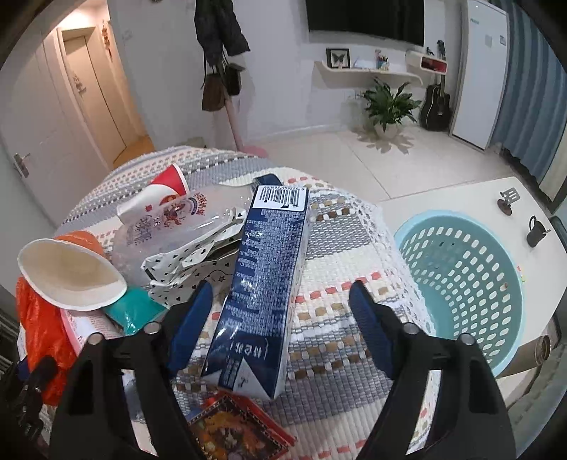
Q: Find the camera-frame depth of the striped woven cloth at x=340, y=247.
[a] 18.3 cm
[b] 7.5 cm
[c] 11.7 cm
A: a
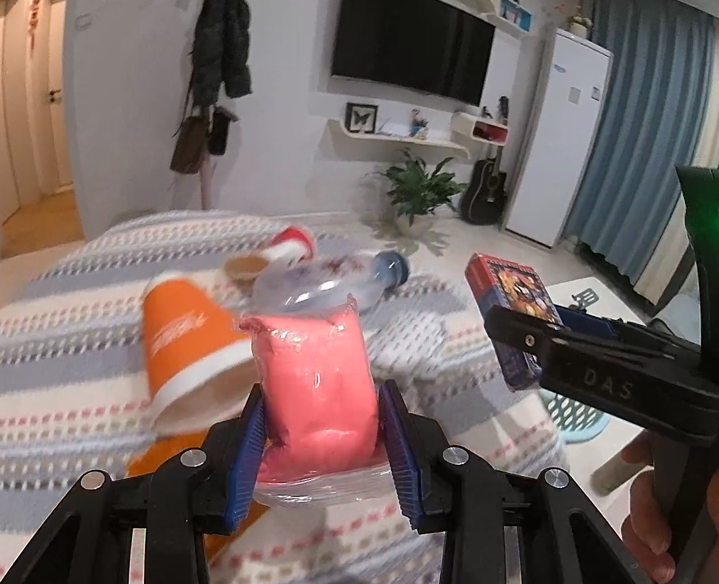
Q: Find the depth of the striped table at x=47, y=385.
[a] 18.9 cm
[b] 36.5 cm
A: a
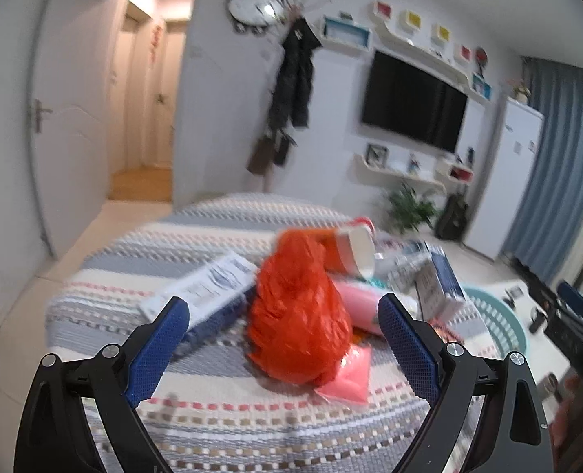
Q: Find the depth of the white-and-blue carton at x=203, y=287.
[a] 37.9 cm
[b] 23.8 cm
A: b
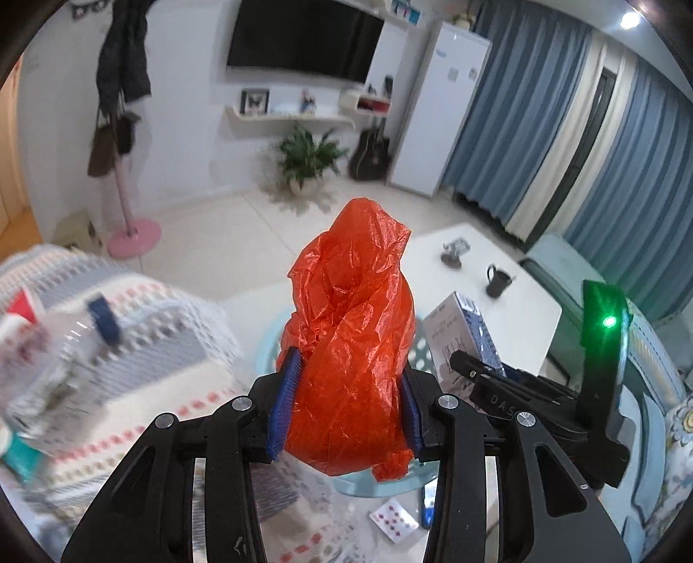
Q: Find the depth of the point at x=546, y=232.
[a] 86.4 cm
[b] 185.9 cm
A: b
